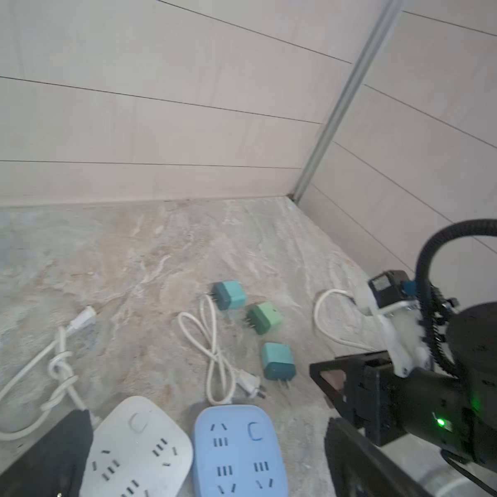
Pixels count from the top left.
Taking rightward in the camera view as positive, is the sideways position of the white power strip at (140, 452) minus that of the gripper positive or negative? negative
If the photo is flipped horizontally, on which side of the white power strip would the teal plug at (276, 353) appear: right or left? left
Which of the teal plug or the white power strip survives longer if the picture is cropped downward from its top? the white power strip
To nudge the teal plug with the gripper, which way should the gripper head, right or left, from the camera's view? right
